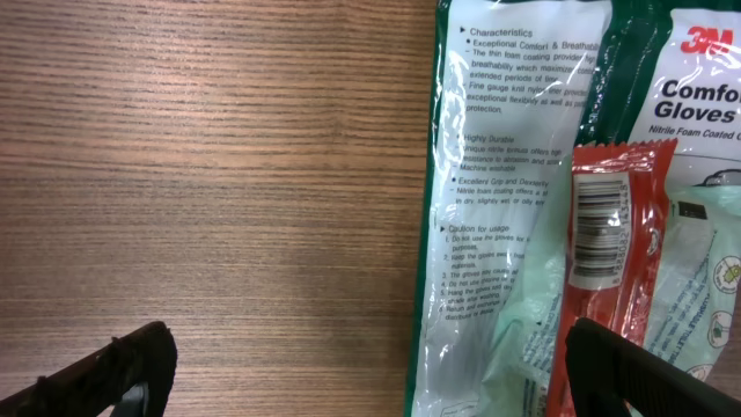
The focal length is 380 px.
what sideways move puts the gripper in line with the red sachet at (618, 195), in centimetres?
right 6.5 cm
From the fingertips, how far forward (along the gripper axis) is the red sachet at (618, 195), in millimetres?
approximately 18 mm
